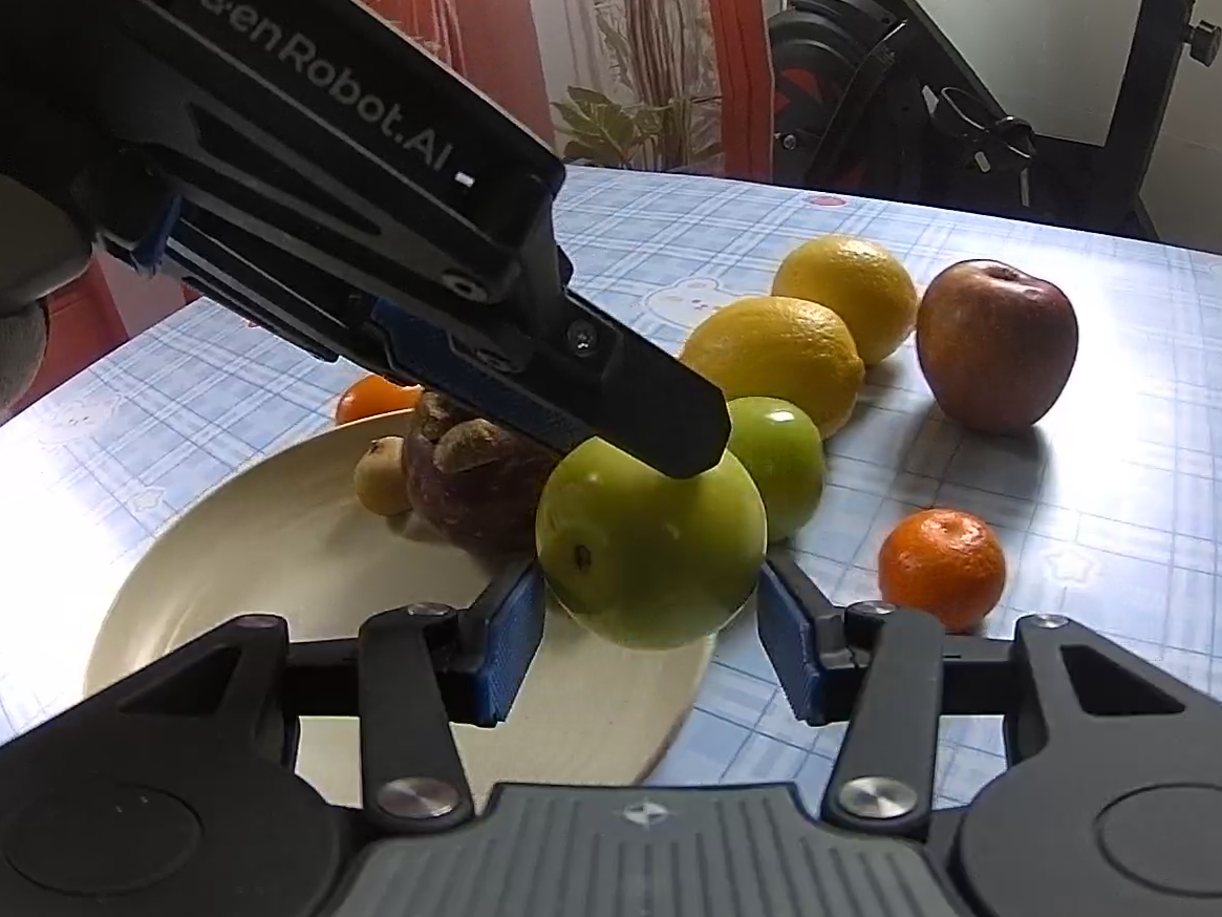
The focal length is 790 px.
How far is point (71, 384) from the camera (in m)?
0.433
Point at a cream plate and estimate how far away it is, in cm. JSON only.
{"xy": [281, 541], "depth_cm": 26.1}
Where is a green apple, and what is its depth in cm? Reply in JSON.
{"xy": [654, 560], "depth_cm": 12.9}
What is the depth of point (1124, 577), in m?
0.204
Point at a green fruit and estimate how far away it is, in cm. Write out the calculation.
Pixel: (776, 442)
Opposite edges: (753, 396), (809, 520)
Size in the image = sqrt((809 - 753)^2 + (520 - 396)^2) = 136 px
True size ≈ 4.1 cm
Depth = focal length * true size / size in the image = 790 * 4.1 / 136 = 23.8 cm
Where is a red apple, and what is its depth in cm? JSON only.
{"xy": [998, 334], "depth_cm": 24.6}
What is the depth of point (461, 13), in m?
0.922
